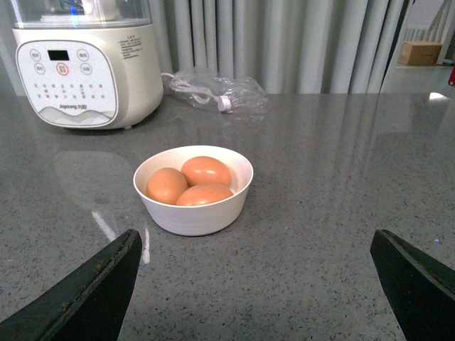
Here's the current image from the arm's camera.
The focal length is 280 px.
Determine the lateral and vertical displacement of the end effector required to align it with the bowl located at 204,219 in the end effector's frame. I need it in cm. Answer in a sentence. In the gripper's own frame, pointing the fingers straight at the bowl located at 204,219 calls for a shift of 2.9 cm left and 9.2 cm down.
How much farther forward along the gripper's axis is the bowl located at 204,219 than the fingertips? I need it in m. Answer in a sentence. The gripper's remaining advance to be level with the bowl located at 204,219 is 0.122 m.
